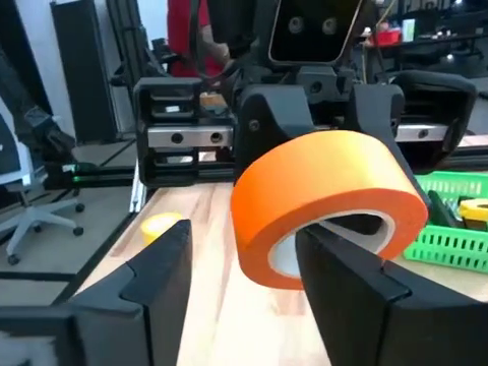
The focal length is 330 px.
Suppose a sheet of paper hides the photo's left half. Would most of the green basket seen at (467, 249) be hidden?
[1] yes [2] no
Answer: [2]
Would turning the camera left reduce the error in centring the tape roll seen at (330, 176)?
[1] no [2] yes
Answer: [1]
